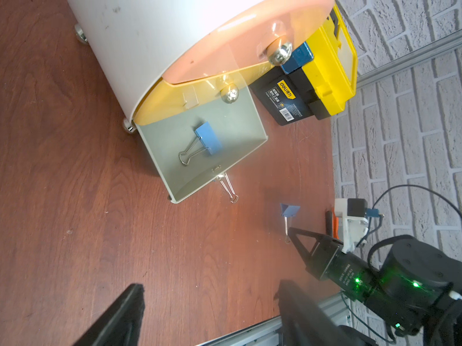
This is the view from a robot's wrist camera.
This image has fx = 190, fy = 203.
**Question:** how far are the fingertips from the blue binder clip at pixel (206, 136), in cm? A rough figure will do. Just the number.
**Answer:** 28

